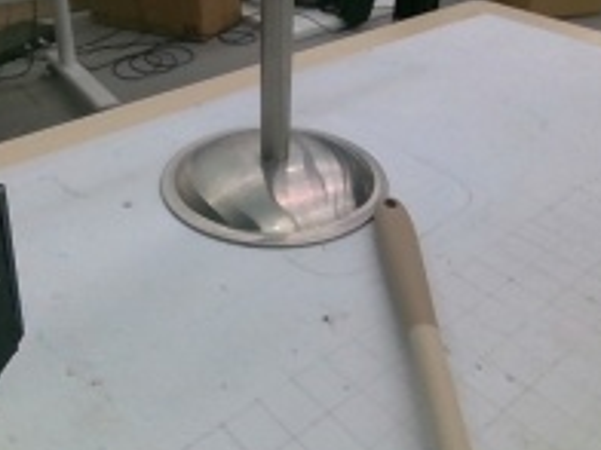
depth at the point at (121, 32) = 241.1 cm
3D dist the point at (308, 200) to the point at (599, 78) = 35.0 cm
camera depth of the point at (412, 209) = 42.1 cm
estimated depth of the point at (424, 405) = 29.5 cm
measured depth of the point at (446, 228) = 40.6 cm
deeper object, the point at (308, 200) vs the point at (599, 78) = the point at (599, 78)
